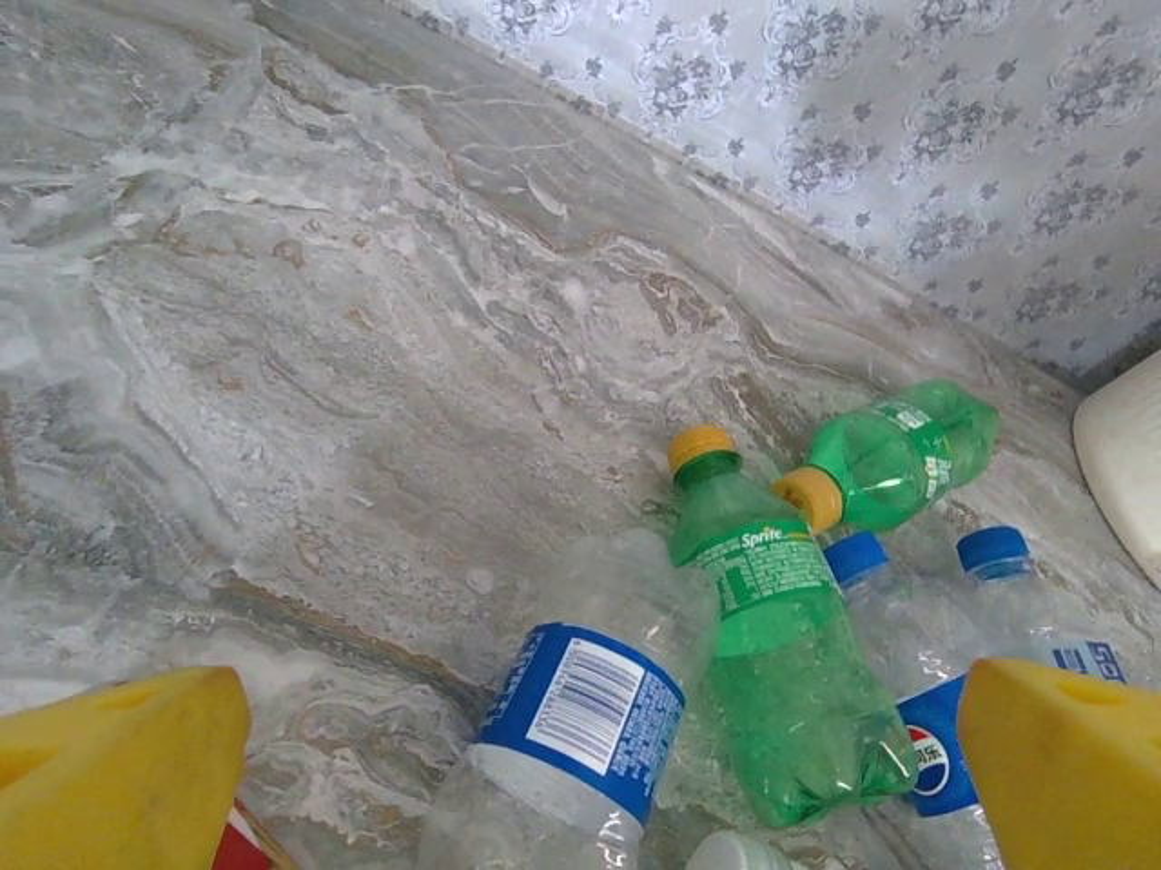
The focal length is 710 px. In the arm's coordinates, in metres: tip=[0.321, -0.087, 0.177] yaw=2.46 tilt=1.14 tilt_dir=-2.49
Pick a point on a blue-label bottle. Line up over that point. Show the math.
Blue-label bottle: pixel (572, 725)
Where the gripper would land: (351, 841)
Offset right in the picture ~ 0.045 m
Offset up in the picture ~ 0.026 m
Picture right, in the arm's axes = (cos(yaw), sin(yaw)) = (cos(2.46), sin(2.46)) = (-0.777, 0.630)
Picture up, in the arm's axes = (-sin(yaw), cos(yaw)) = (-0.630, -0.777)
Move = offset right * picture right + offset up * picture up = 0.045 * (-0.777, 0.630) + 0.026 * (-0.630, -0.777) = (-0.051, 0.008) m
Target = tip + move = (0.321, -0.087) + (-0.051, 0.008) = (0.270, -0.079) m
Length of the move = sqrt((-0.051)**2 + 0.008**2) = 0.052 m
Lined up before the move (within 0.02 m)? 0.052 >= 0.02, so no
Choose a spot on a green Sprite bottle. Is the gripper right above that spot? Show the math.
Green Sprite bottle: pixel (784, 635)
Where the gripper would land: (351, 841)
Offset right in the picture ~ 0.126 m
Offset up in the picture ~ 0.066 m
Picture right, in the arm's axes = (cos(yaw), sin(yaw)) = (cos(2.46), sin(2.46)) = (-0.777, 0.630)
Picture up, in the arm's axes = (-sin(yaw), cos(yaw)) = (-0.630, -0.777)
Move = offset right * picture right + offset up * picture up = 0.126 * (-0.777, 0.630) + 0.066 * (-0.630, -0.777) = (-0.139, 0.028) m
Target = tip + move = (0.321, -0.087) + (-0.139, 0.028) = (0.182, -0.059) m
Length of the move = sqrt((-0.139)**2 + 0.028**2) = 0.142 m
Lined up (within 0.02 m)? 0.142 >= 0.02, so no
